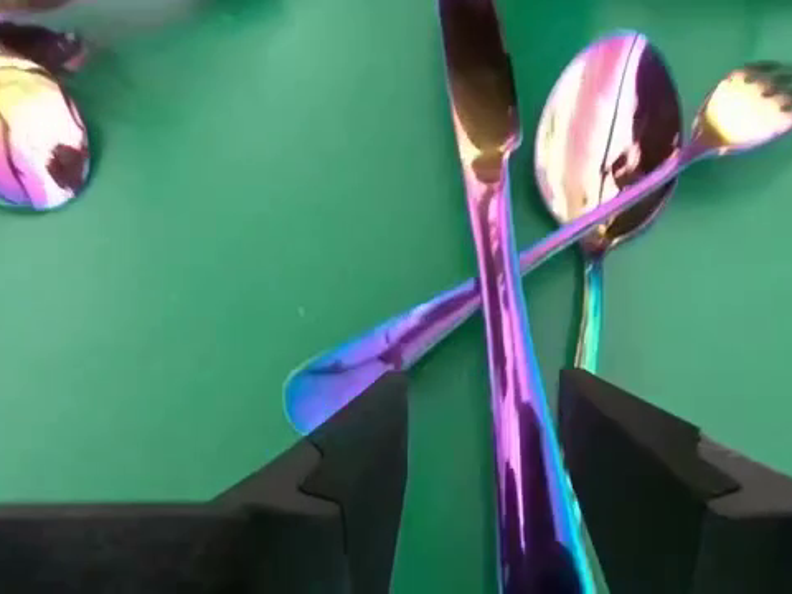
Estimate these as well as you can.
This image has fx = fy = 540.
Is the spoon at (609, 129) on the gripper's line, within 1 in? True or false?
False.
